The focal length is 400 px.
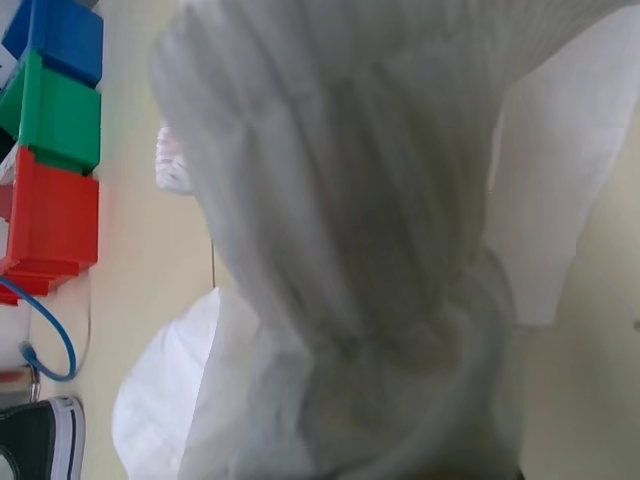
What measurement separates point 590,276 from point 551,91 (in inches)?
2.72

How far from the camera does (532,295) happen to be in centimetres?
13.8

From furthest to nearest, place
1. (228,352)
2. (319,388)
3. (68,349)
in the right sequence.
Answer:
(68,349)
(228,352)
(319,388)

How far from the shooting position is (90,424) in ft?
1.163

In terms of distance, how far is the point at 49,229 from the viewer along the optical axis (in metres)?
0.377

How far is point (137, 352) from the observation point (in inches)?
12.63

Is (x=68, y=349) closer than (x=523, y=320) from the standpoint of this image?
No

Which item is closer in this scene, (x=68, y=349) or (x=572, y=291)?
(x=572, y=291)

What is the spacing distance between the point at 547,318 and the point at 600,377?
2.3 centimetres

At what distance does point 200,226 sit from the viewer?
0.290 m

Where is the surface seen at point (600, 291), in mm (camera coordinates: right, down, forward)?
(92, 16, 127)

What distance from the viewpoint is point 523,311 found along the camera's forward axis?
0.139 metres

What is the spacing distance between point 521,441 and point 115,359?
326 millimetres

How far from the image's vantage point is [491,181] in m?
0.153

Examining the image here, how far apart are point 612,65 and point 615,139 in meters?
0.027

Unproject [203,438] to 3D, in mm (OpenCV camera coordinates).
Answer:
(-56, 96, 191)

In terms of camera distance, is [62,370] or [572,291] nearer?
[572,291]

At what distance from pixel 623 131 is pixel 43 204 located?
0.449 meters

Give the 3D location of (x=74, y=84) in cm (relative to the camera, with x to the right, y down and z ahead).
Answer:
(-28.4, -18.4, 45.2)

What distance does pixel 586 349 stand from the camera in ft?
0.419

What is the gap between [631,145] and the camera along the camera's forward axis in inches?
5.00

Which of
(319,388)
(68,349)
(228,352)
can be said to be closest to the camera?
(319,388)

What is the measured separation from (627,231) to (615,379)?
0.155 feet
